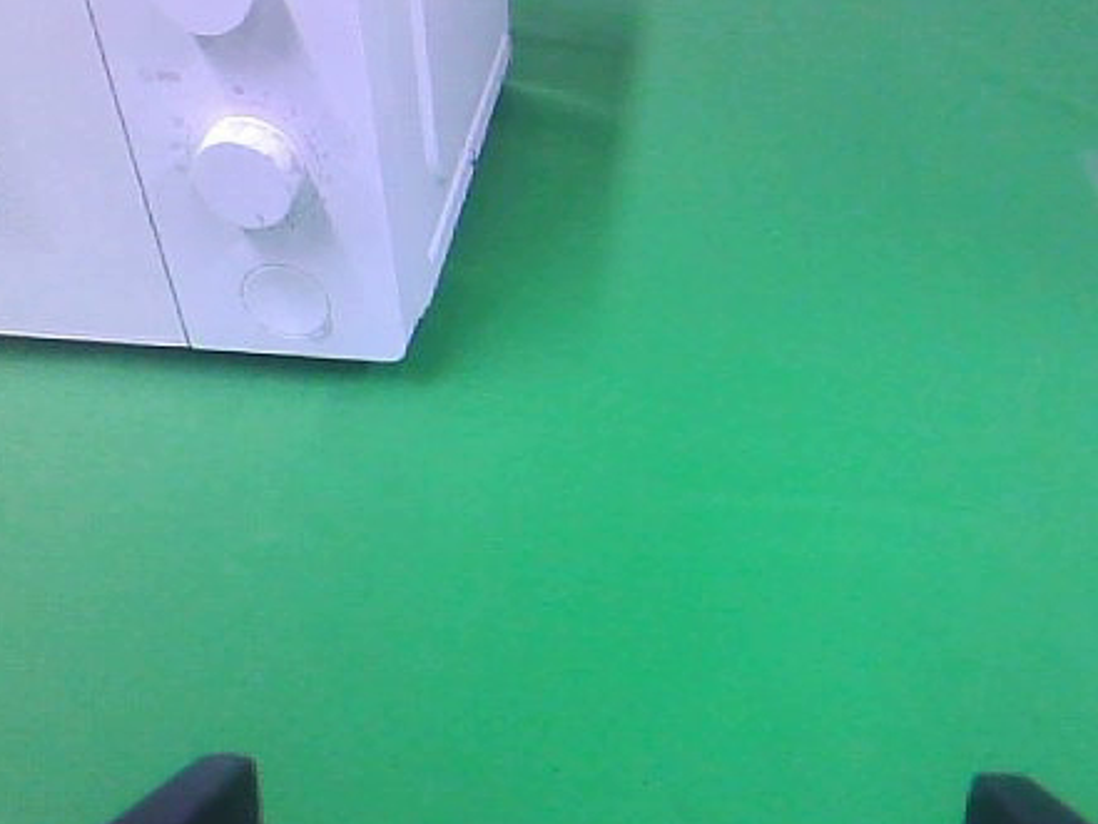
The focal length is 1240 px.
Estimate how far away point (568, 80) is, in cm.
71.9
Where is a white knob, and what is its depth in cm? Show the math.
Pixel: (250, 175)
Opposite edges: (224, 217), (274, 127)
Span in the image = sqrt((274 - 224)**2 + (217 - 127)**2) = 103 px
Real span ~ 3.8 cm
Distance = focal length * real span / span in the image = 1240 * 3.8 / 103 = 45.7 cm
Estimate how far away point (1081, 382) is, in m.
0.553
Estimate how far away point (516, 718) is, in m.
0.428
